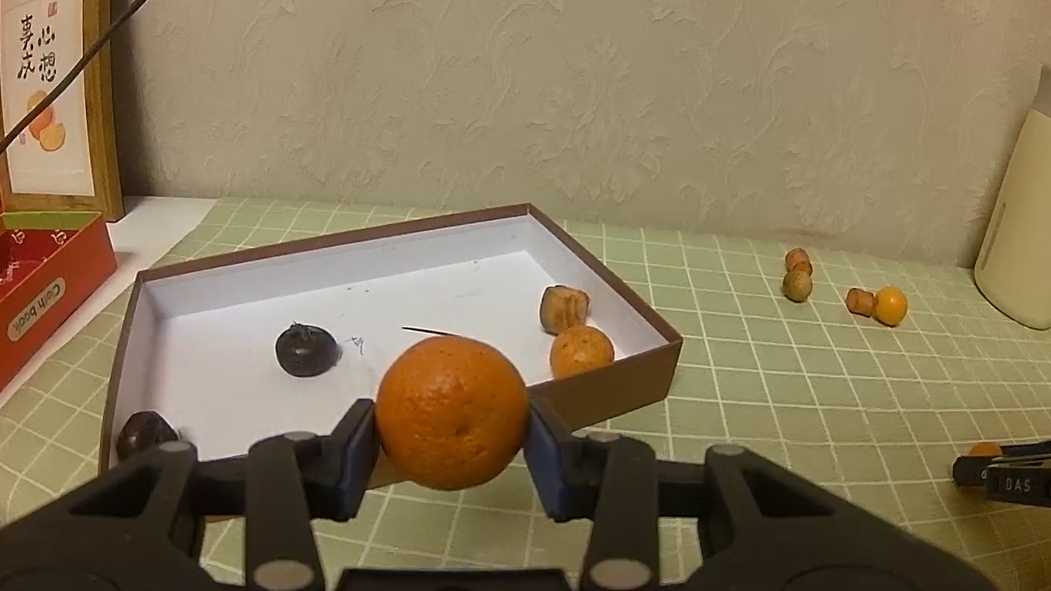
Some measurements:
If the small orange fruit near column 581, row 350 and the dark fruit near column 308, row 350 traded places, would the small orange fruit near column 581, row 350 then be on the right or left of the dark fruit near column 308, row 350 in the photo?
Left.
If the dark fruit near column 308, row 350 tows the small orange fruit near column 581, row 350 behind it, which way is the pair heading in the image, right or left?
Left.
